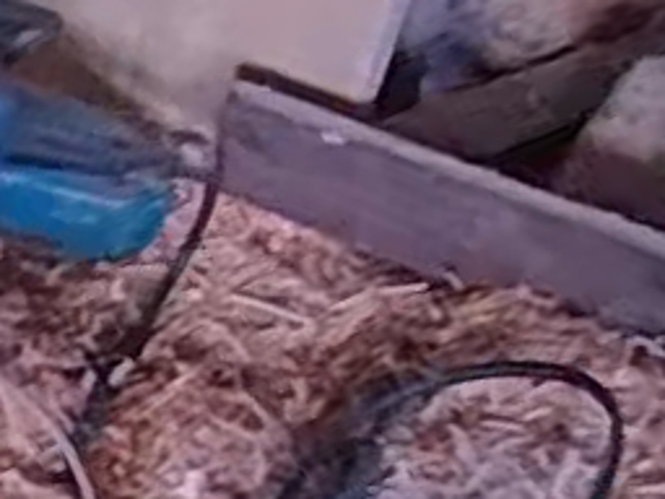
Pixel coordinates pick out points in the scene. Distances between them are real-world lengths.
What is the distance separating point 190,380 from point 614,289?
20.3 cm

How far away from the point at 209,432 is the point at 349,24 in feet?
0.715

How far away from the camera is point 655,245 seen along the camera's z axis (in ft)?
2.393

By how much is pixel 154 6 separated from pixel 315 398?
242mm

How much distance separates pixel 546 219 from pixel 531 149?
0.702ft

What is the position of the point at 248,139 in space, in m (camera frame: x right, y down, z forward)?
(-0.043, -0.055, 0.811)

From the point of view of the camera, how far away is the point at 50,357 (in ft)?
2.492

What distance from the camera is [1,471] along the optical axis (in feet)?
2.331

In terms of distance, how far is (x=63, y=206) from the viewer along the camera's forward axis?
2.557 ft

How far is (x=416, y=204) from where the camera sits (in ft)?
2.570

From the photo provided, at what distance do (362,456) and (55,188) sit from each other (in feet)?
0.648

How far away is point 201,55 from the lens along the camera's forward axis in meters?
0.857

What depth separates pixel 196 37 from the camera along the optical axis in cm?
85.6

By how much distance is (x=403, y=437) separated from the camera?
70.9 cm

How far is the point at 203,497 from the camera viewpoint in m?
0.715

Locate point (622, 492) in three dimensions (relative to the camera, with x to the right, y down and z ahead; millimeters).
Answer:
(118, 101, 684)

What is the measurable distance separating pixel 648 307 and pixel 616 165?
0.159m

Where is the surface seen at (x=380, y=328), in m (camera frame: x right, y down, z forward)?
(0.023, 0.039, 0.792)
